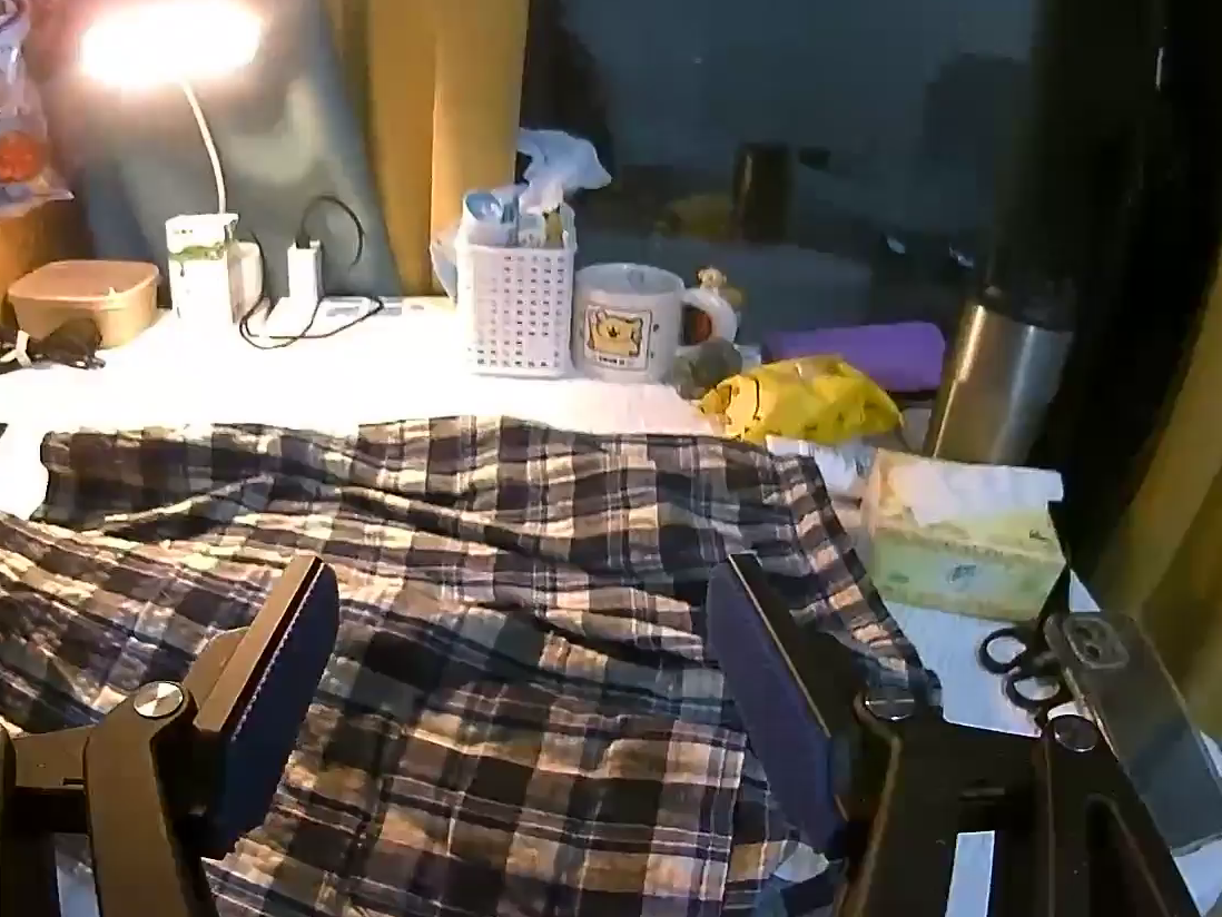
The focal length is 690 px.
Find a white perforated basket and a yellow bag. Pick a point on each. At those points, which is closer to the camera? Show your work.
White perforated basket: at (515, 295), depth ≈ 56.1 cm
Yellow bag: at (818, 401), depth ≈ 44.6 cm
Depths: 44.6 < 56.1
Closer to the camera: yellow bag
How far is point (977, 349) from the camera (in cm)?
35.8
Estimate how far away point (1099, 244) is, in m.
0.657
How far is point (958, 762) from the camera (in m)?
0.057
